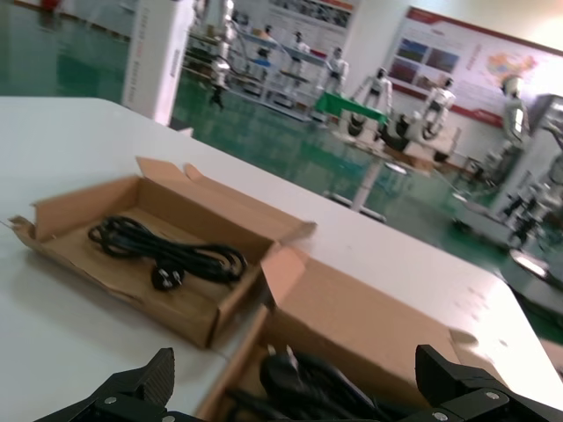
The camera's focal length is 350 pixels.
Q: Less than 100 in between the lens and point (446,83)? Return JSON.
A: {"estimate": false}
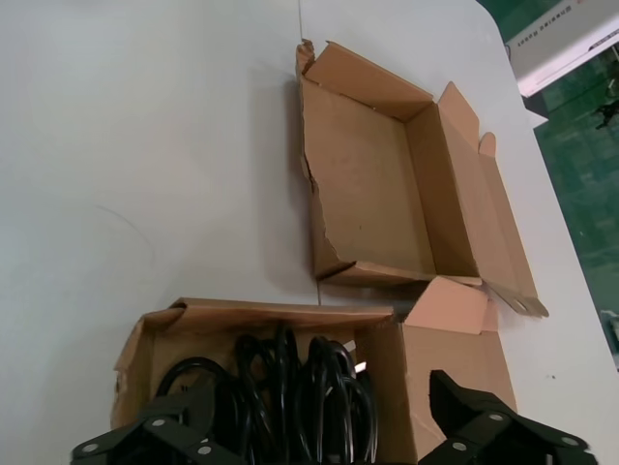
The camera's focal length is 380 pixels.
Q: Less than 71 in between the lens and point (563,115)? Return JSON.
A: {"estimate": false}
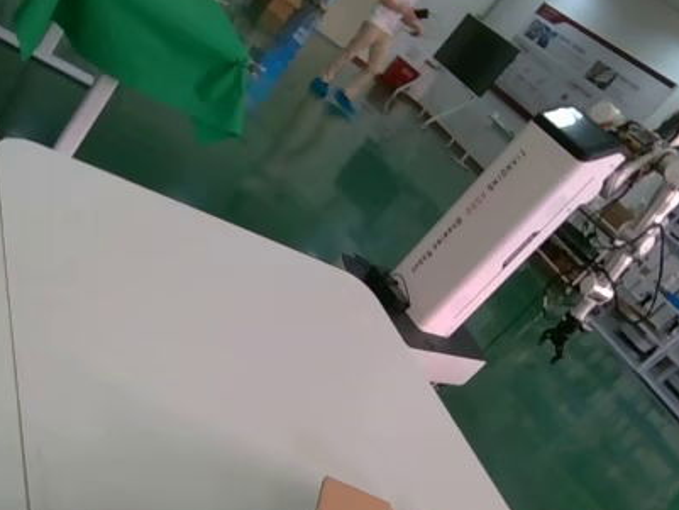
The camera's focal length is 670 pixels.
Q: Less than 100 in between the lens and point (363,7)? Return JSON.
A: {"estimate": false}
